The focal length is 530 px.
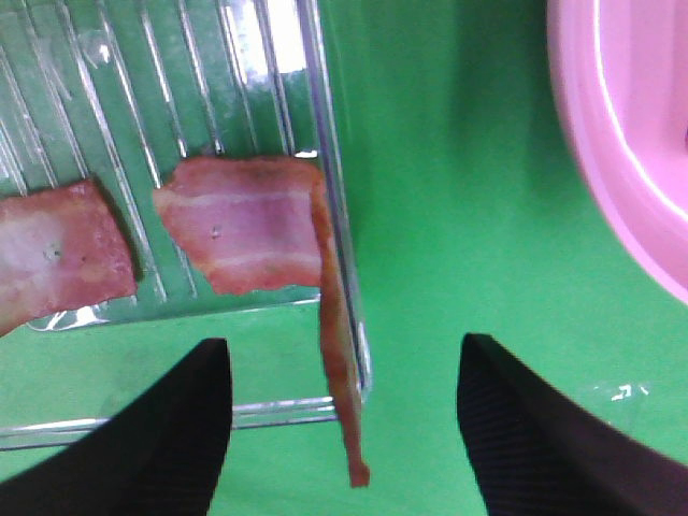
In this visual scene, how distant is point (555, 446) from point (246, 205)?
4.66 inches

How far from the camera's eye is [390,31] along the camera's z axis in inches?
5.91

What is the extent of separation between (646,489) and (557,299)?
0.133 m

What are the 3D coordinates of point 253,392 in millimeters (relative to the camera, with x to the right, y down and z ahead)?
(-35, 63, 211)

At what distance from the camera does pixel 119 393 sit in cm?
21.1

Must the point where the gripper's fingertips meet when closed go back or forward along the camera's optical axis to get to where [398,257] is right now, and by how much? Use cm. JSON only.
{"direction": "forward", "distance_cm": 6.2}

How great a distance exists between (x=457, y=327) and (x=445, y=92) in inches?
3.39

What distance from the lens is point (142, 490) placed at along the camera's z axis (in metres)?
0.071

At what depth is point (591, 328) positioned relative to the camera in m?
0.195

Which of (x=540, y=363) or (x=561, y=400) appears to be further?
(x=540, y=363)

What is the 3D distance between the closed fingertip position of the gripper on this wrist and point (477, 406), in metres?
0.031

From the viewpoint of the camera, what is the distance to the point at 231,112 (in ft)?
0.526

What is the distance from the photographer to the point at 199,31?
0.151 metres

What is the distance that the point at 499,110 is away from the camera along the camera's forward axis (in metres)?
0.160

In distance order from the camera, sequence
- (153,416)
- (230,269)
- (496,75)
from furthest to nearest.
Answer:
(230,269), (496,75), (153,416)

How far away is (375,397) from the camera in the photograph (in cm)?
21.2

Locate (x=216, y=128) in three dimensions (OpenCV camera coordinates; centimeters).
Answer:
(-3.8, -3.2, 16.3)

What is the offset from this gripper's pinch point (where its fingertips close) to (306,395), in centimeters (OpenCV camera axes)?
(-1.4, 3.2, 9.1)

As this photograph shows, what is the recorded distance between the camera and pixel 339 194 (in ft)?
0.564

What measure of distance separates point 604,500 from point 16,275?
7.23 inches

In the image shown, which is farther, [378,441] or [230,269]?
[378,441]

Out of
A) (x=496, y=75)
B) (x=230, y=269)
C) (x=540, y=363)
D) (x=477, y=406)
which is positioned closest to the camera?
(x=477, y=406)

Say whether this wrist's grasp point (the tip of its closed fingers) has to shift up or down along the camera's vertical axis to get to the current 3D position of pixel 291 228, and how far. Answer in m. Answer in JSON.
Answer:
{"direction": "up", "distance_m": 0.034}

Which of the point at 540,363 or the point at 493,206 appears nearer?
the point at 493,206

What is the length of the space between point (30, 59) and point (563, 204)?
0.551ft

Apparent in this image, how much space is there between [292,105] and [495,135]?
6.2 centimetres

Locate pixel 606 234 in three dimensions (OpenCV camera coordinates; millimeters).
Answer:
(88, 0, 178)
